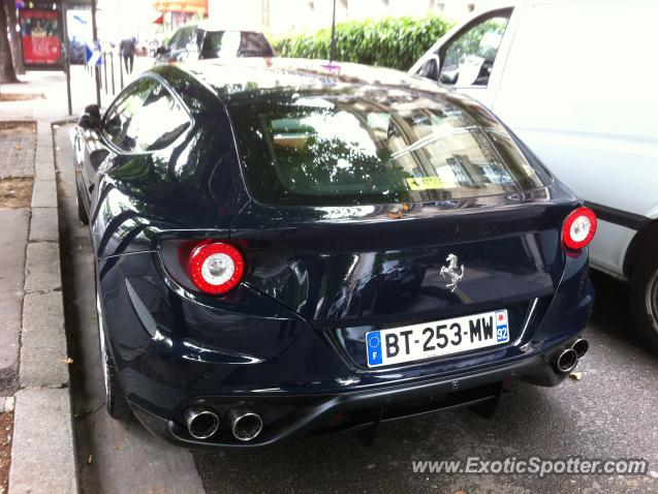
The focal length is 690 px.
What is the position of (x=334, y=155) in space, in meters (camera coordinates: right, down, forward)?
(0.02, -0.36, 2.71)

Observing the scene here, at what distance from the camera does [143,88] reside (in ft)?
13.4

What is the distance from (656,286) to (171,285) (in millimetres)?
2684

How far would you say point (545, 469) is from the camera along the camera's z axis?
9.36 feet

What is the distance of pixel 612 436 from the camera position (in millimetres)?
3077

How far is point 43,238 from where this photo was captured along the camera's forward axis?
509 centimetres

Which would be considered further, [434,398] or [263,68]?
[263,68]

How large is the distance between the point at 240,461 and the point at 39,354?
49.1 inches

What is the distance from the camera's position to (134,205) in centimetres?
271

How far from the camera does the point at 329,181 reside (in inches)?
101

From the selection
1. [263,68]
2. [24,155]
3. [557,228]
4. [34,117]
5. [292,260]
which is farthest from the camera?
[34,117]

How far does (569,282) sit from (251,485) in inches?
58.4

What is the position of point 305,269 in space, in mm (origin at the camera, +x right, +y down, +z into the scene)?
(-78, 73, 2277)

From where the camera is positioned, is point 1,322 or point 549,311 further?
point 1,322

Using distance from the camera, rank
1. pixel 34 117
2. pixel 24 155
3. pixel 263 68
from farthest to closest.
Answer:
pixel 34 117 > pixel 24 155 > pixel 263 68

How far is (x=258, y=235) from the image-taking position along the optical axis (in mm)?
2250

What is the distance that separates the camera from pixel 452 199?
258cm

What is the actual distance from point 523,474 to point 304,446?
91 centimetres

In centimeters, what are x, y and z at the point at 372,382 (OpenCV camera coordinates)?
(15, 46, 235)

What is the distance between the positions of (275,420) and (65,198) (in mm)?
4880

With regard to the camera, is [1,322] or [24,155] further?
[24,155]

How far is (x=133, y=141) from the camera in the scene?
355 cm

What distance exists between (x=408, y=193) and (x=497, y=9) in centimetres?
290
